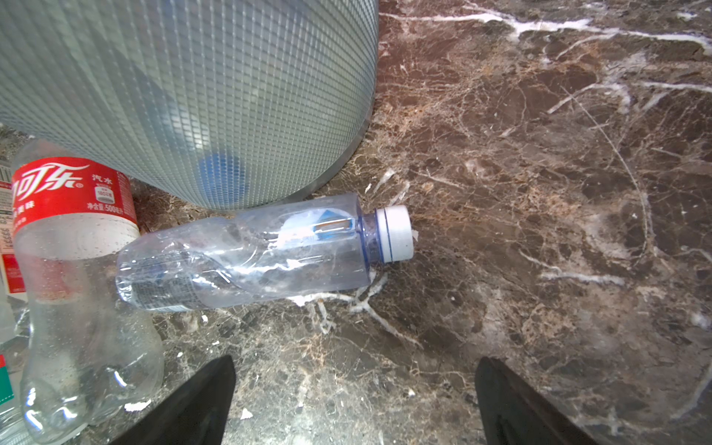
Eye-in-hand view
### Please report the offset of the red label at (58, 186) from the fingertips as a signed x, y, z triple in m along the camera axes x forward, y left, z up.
(0.073, 0.197, 0.078)

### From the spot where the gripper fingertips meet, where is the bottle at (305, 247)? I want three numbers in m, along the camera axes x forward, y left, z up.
(0.042, 0.025, 0.041)

